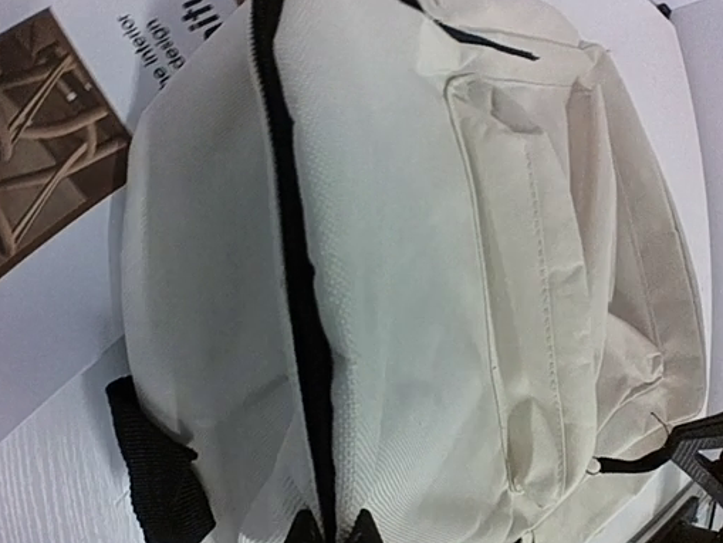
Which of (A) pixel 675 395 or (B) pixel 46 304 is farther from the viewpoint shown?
(A) pixel 675 395

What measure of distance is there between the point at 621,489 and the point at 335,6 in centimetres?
35.9

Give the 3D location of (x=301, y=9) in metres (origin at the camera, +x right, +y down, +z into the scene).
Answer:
(-0.016, -0.073, 0.120)

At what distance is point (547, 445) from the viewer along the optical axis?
0.800 ft

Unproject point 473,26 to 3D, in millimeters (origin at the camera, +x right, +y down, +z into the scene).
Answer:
(62, -133, 237)

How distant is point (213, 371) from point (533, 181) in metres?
0.180

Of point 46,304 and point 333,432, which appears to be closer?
point 333,432

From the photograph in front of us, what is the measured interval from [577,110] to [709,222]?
1.601 feet

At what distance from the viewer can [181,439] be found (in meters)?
0.154

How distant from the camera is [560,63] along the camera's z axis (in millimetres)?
295

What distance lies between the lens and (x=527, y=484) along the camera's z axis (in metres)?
0.248

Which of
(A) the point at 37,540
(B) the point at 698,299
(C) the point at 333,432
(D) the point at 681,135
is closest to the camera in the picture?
(C) the point at 333,432

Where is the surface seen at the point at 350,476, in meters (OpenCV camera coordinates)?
(-0.002, 0.041, 0.091)

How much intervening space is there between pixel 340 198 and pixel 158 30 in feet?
0.497

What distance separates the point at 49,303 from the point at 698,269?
71.4cm

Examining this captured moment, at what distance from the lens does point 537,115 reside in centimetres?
28.1

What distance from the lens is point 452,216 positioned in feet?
0.747

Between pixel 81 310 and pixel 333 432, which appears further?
pixel 81 310

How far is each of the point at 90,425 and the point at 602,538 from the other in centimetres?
48.0

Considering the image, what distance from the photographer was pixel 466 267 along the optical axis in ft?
0.765

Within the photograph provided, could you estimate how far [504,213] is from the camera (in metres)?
0.236

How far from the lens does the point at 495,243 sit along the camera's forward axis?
0.238 meters

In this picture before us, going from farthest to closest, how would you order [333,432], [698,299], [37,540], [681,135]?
[681,135] → [698,299] → [37,540] → [333,432]
